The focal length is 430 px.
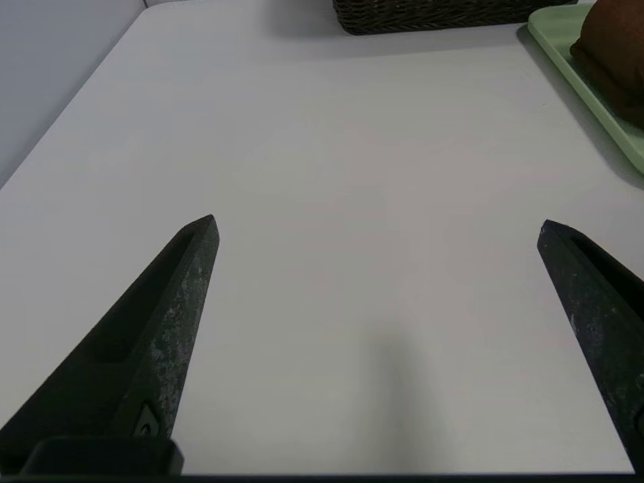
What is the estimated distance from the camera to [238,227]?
0.260m

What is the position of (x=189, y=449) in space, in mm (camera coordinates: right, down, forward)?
(-53, 84, 175)

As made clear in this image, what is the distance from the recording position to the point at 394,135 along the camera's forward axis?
305mm

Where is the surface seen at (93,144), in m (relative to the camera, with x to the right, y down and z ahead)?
(-0.176, -0.075, 0.342)

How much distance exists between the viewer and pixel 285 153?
306 millimetres

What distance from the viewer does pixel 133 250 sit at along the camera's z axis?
25.7cm

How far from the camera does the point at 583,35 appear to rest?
333 millimetres

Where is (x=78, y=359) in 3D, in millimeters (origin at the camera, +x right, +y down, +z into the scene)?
(-42, 20, 76)

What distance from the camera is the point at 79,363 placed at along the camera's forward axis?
0.246 ft

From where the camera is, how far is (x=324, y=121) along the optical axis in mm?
329

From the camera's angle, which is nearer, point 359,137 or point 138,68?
point 359,137

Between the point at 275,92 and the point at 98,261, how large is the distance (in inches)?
7.89

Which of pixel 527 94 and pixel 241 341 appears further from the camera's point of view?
pixel 527 94

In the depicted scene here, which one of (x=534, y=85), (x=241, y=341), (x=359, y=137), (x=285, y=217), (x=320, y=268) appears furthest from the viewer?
(x=534, y=85)

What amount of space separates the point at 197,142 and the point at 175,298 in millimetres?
258

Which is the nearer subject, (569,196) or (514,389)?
(514,389)

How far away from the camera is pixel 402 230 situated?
0.242m

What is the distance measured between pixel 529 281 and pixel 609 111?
17.5 cm

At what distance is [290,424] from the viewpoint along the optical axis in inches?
6.96

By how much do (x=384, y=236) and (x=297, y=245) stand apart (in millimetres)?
49

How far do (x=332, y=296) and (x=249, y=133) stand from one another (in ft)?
0.546

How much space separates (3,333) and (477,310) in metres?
0.238

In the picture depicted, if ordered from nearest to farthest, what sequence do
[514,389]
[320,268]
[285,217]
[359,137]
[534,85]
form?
[514,389], [320,268], [285,217], [359,137], [534,85]
